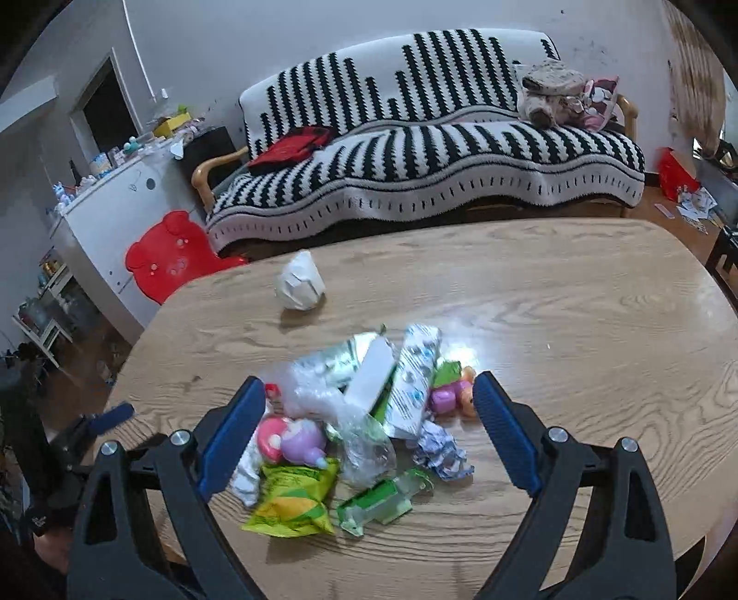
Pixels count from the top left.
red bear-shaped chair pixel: [171, 254]
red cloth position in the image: [290, 147]
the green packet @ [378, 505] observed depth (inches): 6.8
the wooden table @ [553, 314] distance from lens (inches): 11.1
